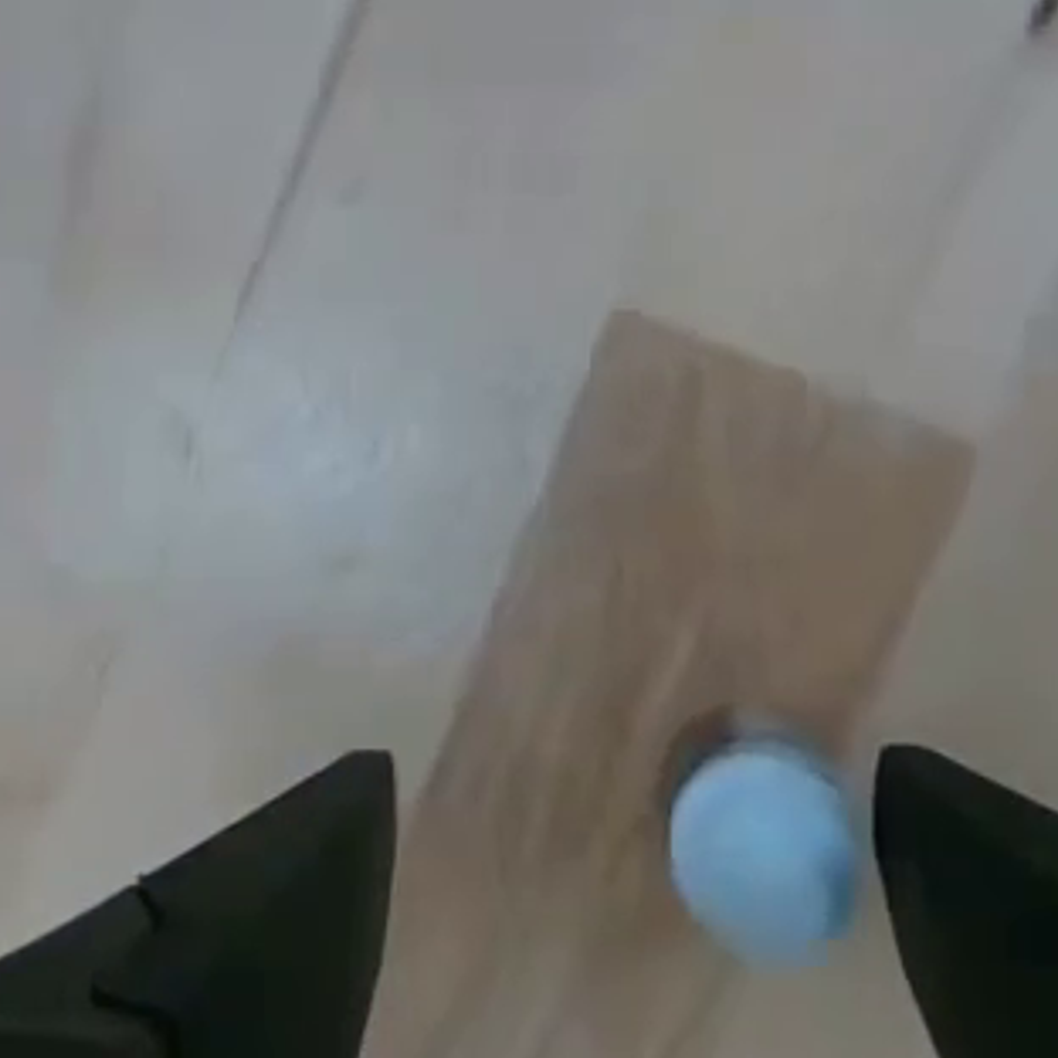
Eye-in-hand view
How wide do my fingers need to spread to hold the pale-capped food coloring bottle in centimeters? roughly 1.9 cm
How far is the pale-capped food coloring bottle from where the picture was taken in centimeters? roughly 10.8 cm
